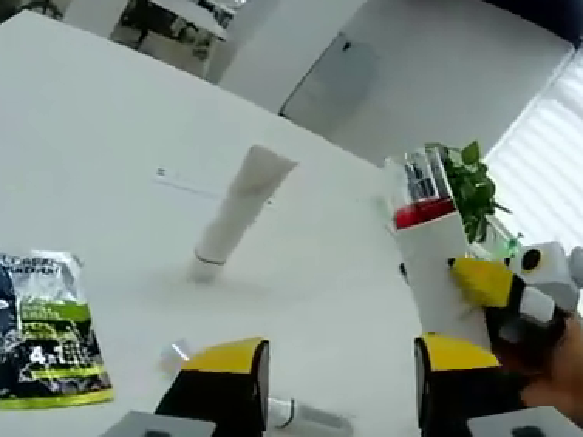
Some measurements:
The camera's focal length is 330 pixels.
Would you mind estimating how wide the tube is? A rough figure will do.
approximately 4 cm
Let me know the depth of the tube. A rough figure will do.
approximately 34 cm
distance camera the table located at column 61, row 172
A rough figure will do.
approximately 30 cm
